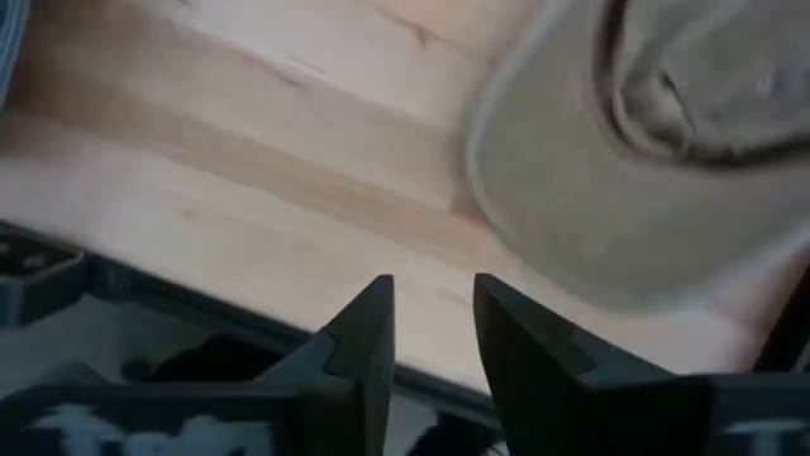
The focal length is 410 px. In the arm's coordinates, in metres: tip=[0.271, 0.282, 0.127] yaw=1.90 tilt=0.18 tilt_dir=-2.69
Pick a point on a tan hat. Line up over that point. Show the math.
Tan hat: pixel (646, 229)
Going straight down, the gripper lands at: (428, 220)
Gap right in the image ~ 0.128 m
Gap up in the image ~ -0.005 m
Image right, in the arm's axes = (cos(yaw), sin(yaw)) = (cos(1.90), sin(1.90)) = (-0.323, 0.946)
Image up, in the arm's axes = (-sin(yaw), cos(yaw)) = (-0.946, -0.323)
Move = gap right * image right + gap up * image up = 0.128 * (-0.323, 0.946) + (-0.005) * (-0.946, -0.323) = (-0.037, 0.123) m
Target = tip + move = (0.271, 0.282) + (-0.037, 0.123) = (0.234, 0.405) m
Length of the move = sqrt((-0.037)**2 + 0.123**2) = 0.128 m
Lined up before the move (within 0.02 m)? 0.128 >= 0.02, so no
